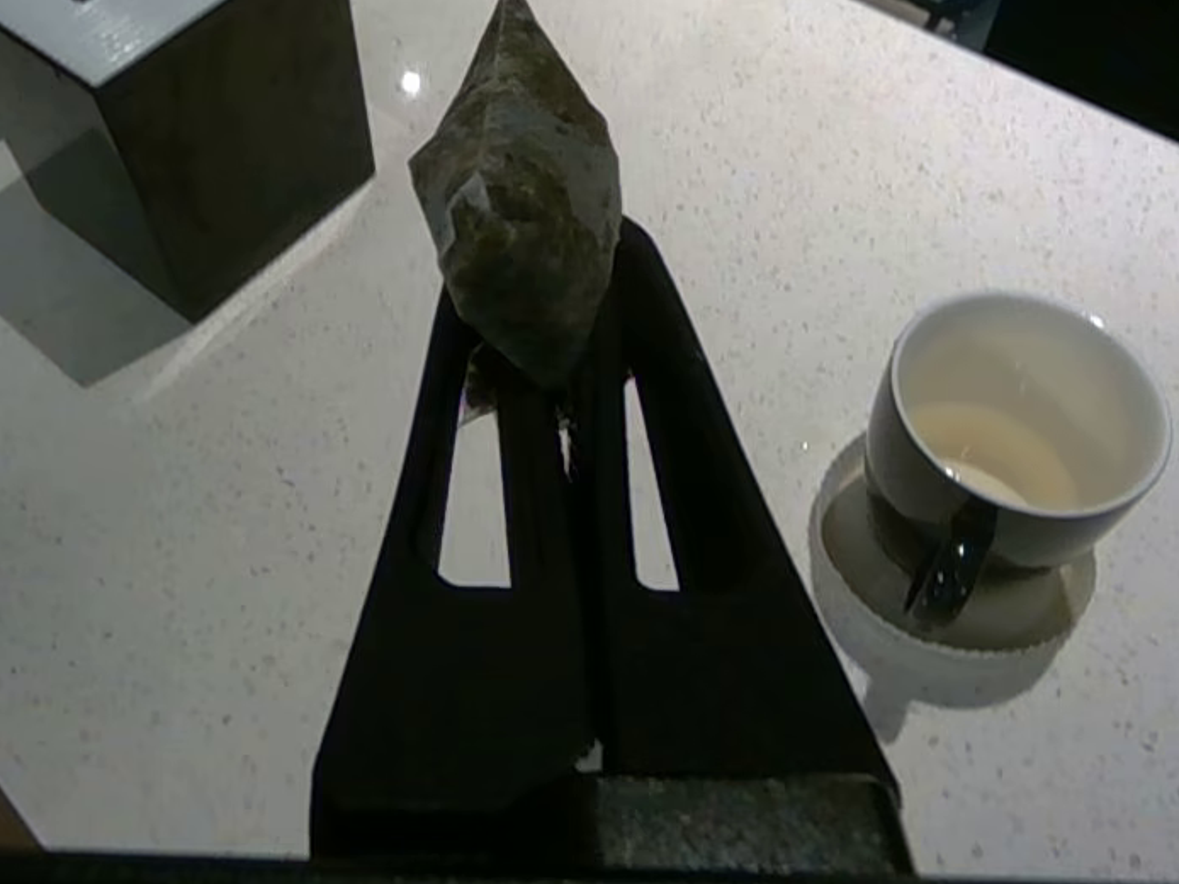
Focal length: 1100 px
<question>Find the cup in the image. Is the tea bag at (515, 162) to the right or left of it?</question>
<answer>left</answer>
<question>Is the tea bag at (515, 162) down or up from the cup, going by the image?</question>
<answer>up</answer>
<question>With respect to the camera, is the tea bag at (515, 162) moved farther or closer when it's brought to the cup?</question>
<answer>farther</answer>
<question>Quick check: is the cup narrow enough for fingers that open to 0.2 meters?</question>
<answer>yes</answer>
